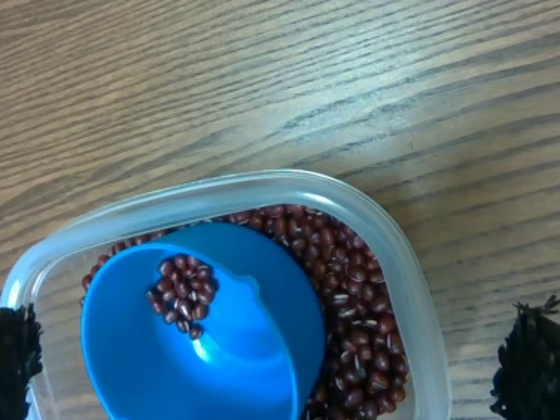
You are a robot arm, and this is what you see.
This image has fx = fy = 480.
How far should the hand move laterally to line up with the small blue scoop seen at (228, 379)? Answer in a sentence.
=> The lateral shift required before the jaws line up with the small blue scoop is 20 mm left.
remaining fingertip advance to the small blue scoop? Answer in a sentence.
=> The gripper's remaining advance to be level with the small blue scoop is 73 mm.
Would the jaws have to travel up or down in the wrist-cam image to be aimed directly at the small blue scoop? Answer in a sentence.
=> In the camera picture, the vertical way to aim at the small blue scoop is down.
